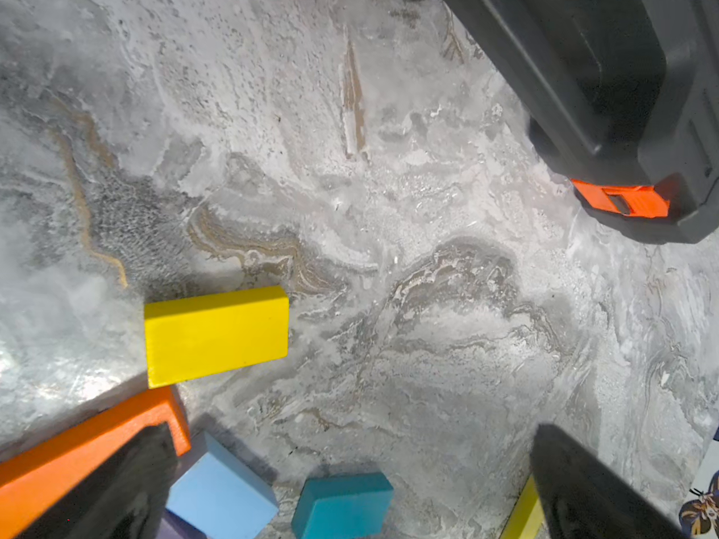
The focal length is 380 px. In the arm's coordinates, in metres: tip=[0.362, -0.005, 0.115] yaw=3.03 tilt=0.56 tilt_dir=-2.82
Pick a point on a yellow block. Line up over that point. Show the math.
Yellow block: pixel (219, 332)
Where the gripper would land: (253, 311)
Offset right in the picture ≈ -0.015 m
Offset up in the picture ≈ -0.006 m
Picture right, in the arm's axes = (cos(yaw), sin(yaw)) = (cos(3.03), sin(3.03)) = (-0.994, 0.111)
Picture up, in the arm's axes = (-sin(yaw), cos(yaw)) = (-0.111, -0.994)
Move = offset right × picture right + offset up × picture up = -0.015 × (-0.994, 0.111) + (-0.006) × (-0.111, -0.994) = (0.016, 0.004) m
New position = tip + move = (0.362, -0.005) + (0.016, 0.004) = (0.378, -0.001) m
Length of the move = √(0.016² + 0.004²) = 0.016 m
Lined up already (within 0.02 m)? 0.016 < 0.02, so yes
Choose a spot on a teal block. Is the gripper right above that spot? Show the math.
Teal block: pixel (344, 505)
Where the gripper would land: (253, 311)
Offset right in the picture ≈ 0.045 m
Offset up in the picture ≈ -0.128 m
Picture right, in the arm's axes = (cos(yaw), sin(yaw)) = (cos(3.03), sin(3.03)) = (-0.994, 0.111)
Picture up, in the arm's axes = (-sin(yaw), cos(yaw)) = (-0.111, -0.994)
Move = offset right × picture right + offset up × picture up = 0.045 × (-0.994, 0.111) + (-0.128) × (-0.111, -0.994) = (-0.031, 0.132) m
New position = tip + move = (0.362, -0.005) + (-0.031, 0.132) = (0.331, 0.127) m
Length of the move = √((-0.031)² + 0.132²) = 0.136 m
Lined up (within 0.02 m)? 0.136 ≥ 0.02, so no
